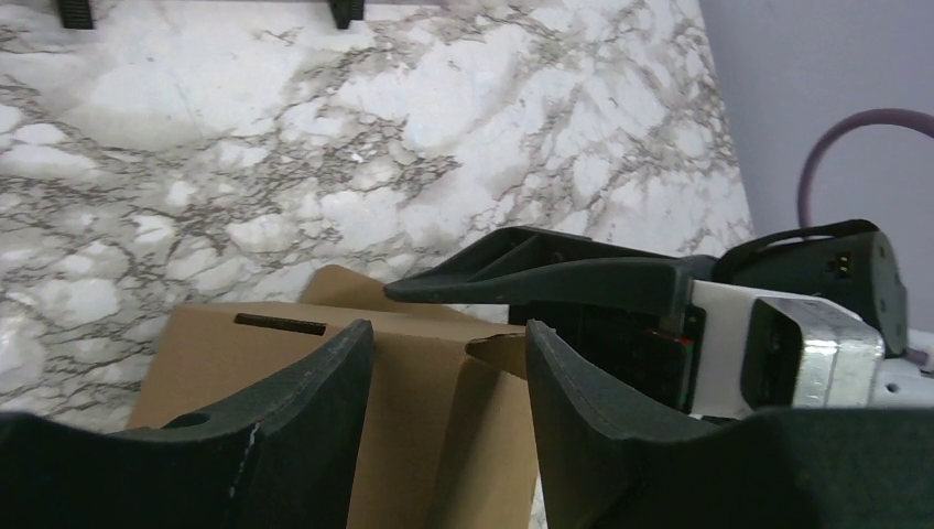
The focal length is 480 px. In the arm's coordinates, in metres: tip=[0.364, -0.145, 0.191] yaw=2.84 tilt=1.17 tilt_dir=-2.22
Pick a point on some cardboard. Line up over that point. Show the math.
Cardboard: at (445, 460)
Spot straight below the gripper: (448, 330)
Error right in the image ~ -0.005 m
Error up in the image ~ -0.037 m
Image right, in the arm's axes = (cos(yaw), sin(yaw)) = (cos(2.84), sin(2.84)) = (-0.955, 0.297)
Image up, in the arm's axes = (-sin(yaw), cos(yaw)) = (-0.297, -0.955)
Move = error right * image right + error up * image up = -0.005 * (-0.955, 0.297) + (-0.037) * (-0.297, -0.955) = (0.016, 0.034) m
Target = tip + move = (0.364, -0.145) + (0.016, 0.034) = (0.380, -0.111) m
Length of the move = sqrt(0.016**2 + 0.034**2) = 0.038 m
Lined up to begin with (within 0.02 m)? 0.038 >= 0.02, so no
